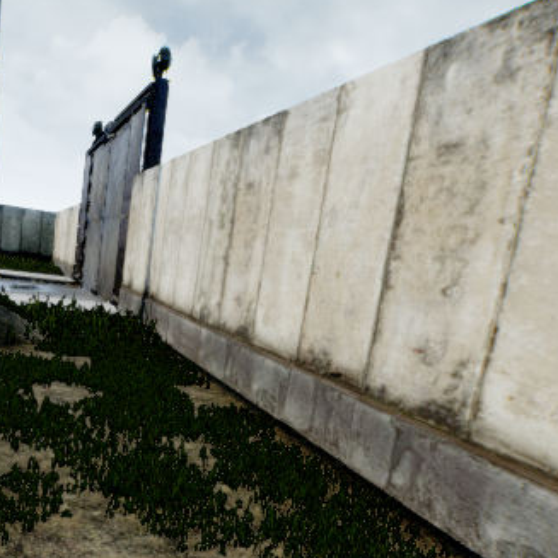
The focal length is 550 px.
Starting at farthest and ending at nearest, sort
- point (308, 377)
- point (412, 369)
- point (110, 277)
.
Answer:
point (110, 277)
point (308, 377)
point (412, 369)

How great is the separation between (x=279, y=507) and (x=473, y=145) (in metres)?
3.07

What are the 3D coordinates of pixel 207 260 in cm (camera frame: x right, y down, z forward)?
(-121, -28, 905)

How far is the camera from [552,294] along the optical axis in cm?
366

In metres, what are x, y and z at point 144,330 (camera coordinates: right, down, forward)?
(-2.89, 1.09, 11.31)

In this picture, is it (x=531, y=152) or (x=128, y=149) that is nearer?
(x=531, y=152)

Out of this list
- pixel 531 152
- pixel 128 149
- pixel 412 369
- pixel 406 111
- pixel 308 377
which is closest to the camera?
pixel 531 152

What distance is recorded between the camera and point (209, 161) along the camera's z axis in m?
9.52

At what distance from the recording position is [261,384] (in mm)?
6723

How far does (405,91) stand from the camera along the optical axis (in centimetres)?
523

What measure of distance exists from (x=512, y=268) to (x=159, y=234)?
29.4ft

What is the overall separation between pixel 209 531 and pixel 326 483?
4.93ft

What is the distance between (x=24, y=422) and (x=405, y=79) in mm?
4676

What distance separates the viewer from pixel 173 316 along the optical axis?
33.5 feet

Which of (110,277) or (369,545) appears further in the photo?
(110,277)

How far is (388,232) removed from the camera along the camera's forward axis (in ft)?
16.8

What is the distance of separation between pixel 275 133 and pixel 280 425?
12.1 feet

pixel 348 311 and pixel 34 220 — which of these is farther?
pixel 34 220

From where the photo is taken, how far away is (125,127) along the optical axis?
683 inches

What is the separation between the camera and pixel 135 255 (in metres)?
13.6

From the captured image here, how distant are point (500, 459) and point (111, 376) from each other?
4948mm

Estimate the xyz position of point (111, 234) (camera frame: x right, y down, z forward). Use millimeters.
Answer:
(-5536, -1435, 17712)

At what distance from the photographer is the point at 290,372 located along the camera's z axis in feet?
20.2
